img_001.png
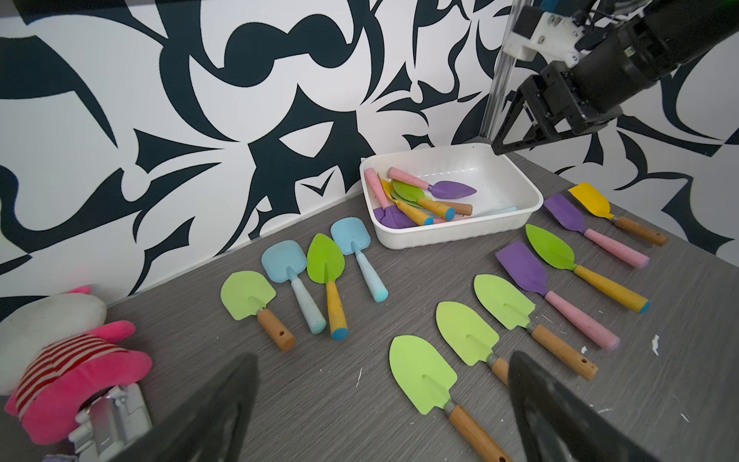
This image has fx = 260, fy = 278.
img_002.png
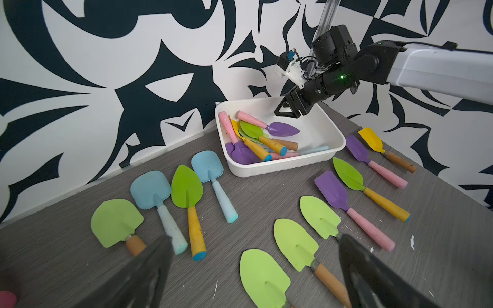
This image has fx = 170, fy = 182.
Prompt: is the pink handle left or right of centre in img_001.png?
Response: right

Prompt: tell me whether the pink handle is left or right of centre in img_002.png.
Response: right

